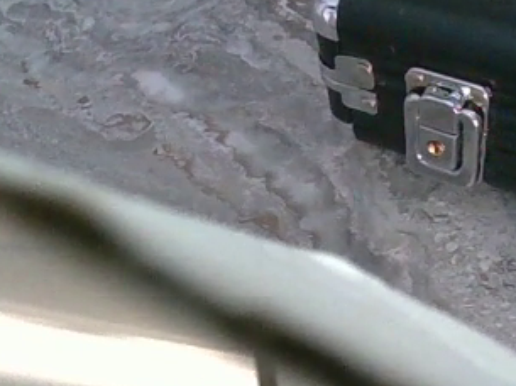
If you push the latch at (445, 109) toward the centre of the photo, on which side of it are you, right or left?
right
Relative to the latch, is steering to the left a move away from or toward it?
away from
